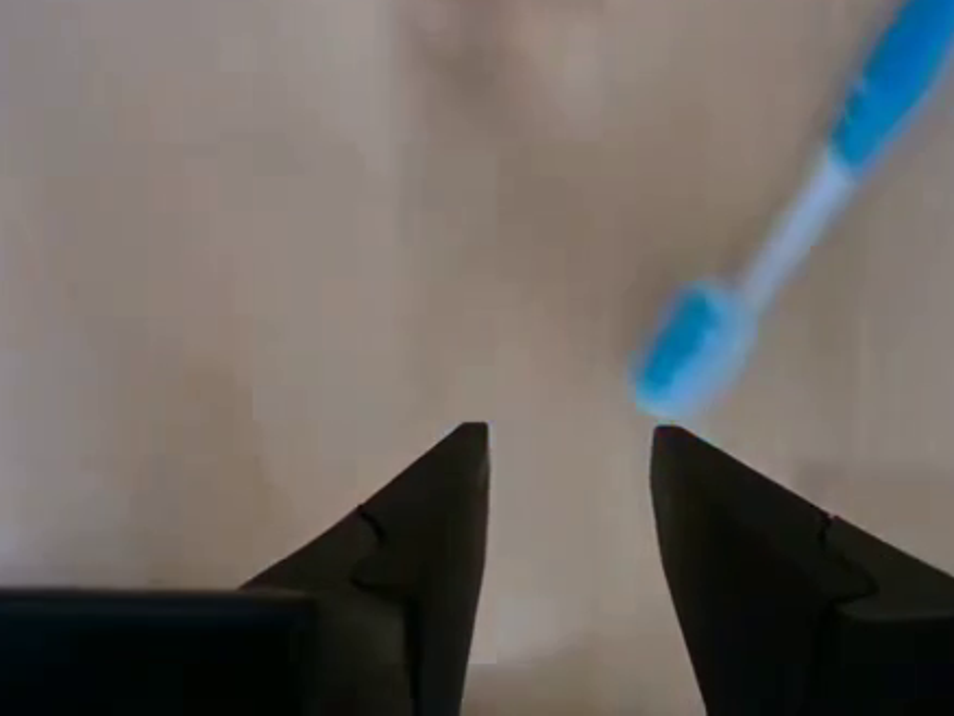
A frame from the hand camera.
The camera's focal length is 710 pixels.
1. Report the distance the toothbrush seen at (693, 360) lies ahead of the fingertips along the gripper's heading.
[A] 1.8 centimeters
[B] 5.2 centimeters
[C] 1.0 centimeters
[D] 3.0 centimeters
B
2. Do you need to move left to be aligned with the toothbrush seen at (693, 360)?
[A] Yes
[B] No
B
